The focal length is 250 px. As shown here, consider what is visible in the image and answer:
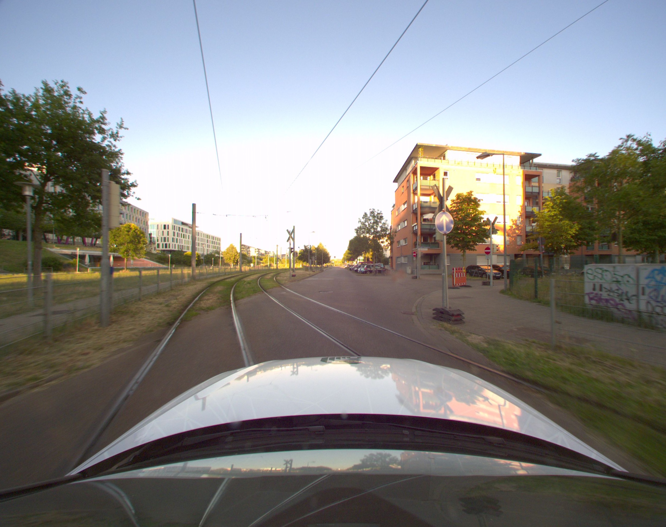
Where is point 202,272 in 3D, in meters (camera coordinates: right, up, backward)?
(-12.29, -0.91, -22.74)

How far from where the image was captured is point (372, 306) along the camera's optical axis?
9070mm

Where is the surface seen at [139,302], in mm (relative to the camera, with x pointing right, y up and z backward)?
(-7080, -1427, -8914)

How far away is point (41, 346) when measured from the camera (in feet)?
13.9

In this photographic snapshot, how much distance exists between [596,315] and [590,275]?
1096mm

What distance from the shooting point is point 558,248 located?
1165 inches

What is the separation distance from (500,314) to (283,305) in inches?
278

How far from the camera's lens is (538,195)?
1432 inches

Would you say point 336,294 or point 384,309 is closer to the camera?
point 384,309

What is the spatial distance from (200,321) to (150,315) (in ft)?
5.78

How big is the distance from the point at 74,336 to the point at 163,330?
1.45 metres

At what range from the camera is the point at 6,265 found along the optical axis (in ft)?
131

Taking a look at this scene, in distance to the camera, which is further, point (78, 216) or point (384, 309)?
point (78, 216)

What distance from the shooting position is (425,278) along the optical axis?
2699 cm

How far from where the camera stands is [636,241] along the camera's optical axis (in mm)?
12056

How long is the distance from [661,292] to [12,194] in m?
22.2

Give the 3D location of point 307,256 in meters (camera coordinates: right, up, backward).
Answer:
(-5.92, 0.96, -48.50)

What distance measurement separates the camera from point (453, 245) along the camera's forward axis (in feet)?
96.2

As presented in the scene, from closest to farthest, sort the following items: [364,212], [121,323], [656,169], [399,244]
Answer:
1. [121,323]
2. [656,169]
3. [364,212]
4. [399,244]

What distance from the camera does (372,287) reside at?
16.3m

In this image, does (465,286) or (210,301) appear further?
(465,286)

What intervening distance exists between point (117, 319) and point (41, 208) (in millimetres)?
12047

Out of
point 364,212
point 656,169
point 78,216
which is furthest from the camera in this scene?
point 364,212
